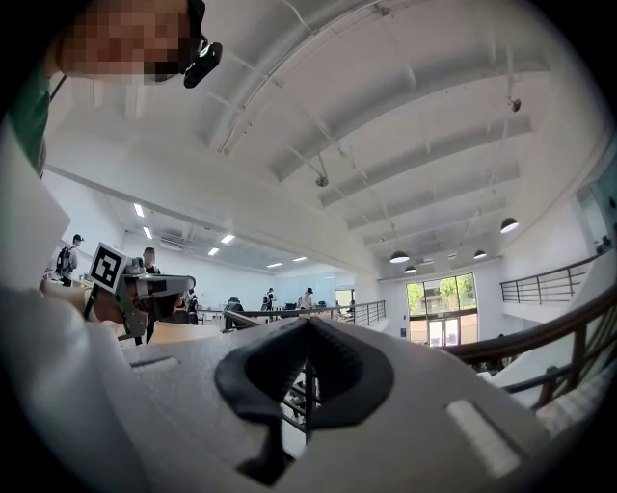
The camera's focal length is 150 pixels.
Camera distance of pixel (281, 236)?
9.3 ft
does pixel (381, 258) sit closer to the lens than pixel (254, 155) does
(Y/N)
N
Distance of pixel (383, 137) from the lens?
6.9 ft
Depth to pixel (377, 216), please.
14.3 ft
